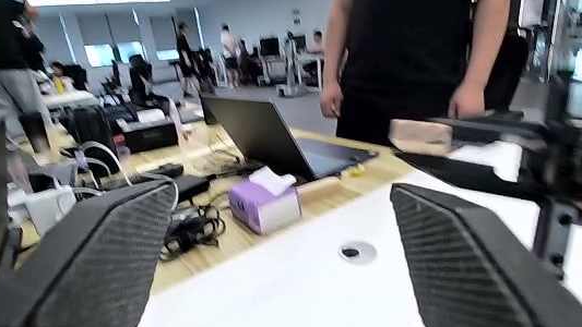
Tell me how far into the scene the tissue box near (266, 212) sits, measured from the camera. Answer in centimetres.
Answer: 59.5 centimetres
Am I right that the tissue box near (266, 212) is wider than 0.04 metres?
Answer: Yes
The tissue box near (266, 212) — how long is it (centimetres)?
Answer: 14.9 centimetres
